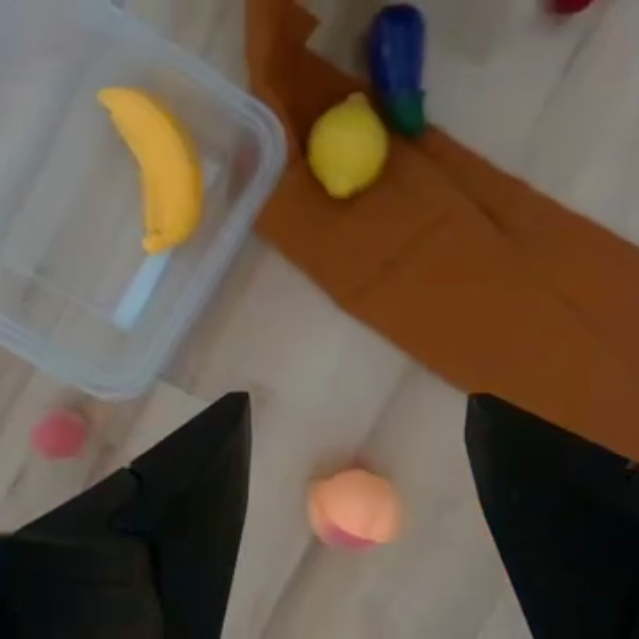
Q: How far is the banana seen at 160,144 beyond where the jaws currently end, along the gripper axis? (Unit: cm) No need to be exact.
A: 23 centimetres
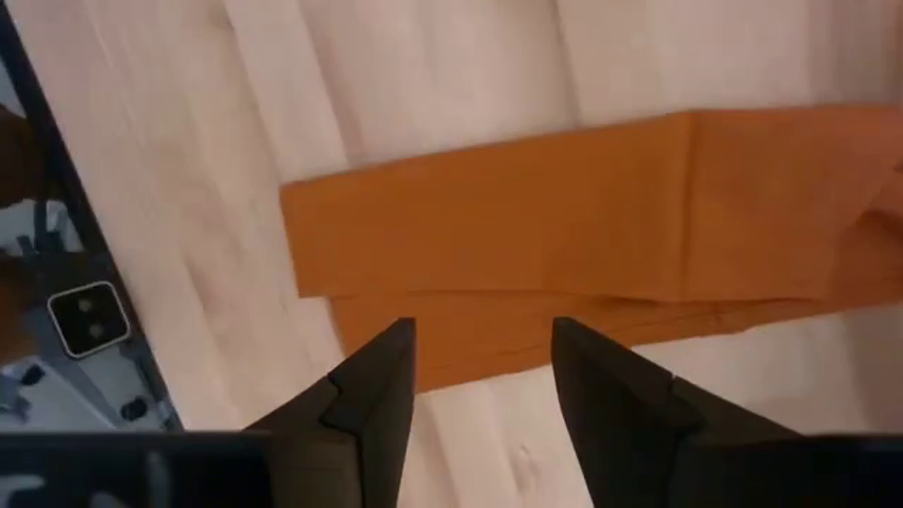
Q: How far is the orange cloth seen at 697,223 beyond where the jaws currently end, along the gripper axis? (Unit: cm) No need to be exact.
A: 14 centimetres
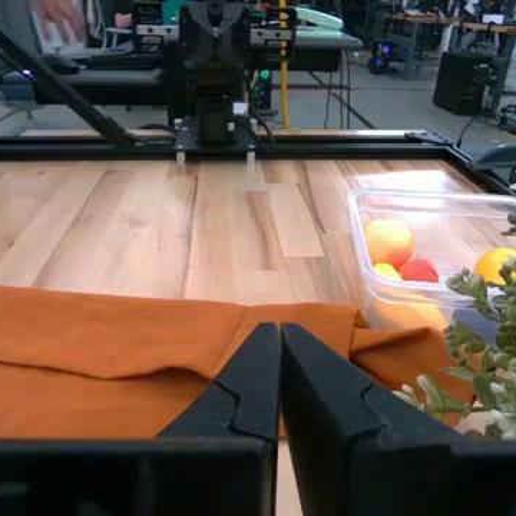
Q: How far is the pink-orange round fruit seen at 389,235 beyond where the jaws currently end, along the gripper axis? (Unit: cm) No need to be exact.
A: 29 centimetres
